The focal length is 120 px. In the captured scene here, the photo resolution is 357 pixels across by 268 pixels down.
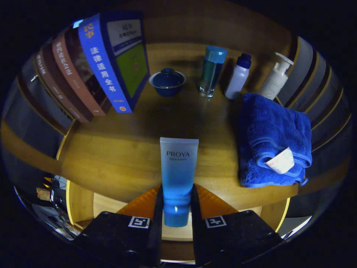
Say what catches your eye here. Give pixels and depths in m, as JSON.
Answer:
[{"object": "countertop", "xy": [116, 156], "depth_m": 0.186}, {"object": "towel", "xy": [272, 141], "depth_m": 0.124}]

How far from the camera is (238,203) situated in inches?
5.78

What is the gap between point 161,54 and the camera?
0.239 m

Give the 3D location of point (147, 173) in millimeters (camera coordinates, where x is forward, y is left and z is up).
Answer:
(175, 48, -69)

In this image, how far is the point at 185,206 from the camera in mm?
111

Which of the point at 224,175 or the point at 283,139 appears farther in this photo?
the point at 224,175

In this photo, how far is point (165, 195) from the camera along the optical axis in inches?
4.57

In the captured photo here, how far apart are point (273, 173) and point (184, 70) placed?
1.059ft

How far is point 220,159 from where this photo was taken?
0.188m

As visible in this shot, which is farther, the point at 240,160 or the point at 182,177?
the point at 240,160

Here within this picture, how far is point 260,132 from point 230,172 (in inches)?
3.45

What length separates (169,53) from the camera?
235 millimetres

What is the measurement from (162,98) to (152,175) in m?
0.184

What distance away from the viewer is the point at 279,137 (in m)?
0.130

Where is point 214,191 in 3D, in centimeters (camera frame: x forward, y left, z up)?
(16.1, -5.6, -9.9)

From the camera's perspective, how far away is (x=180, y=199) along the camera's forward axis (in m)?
0.112

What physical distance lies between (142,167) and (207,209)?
13.0 cm

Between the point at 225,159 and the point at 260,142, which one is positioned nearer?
the point at 260,142
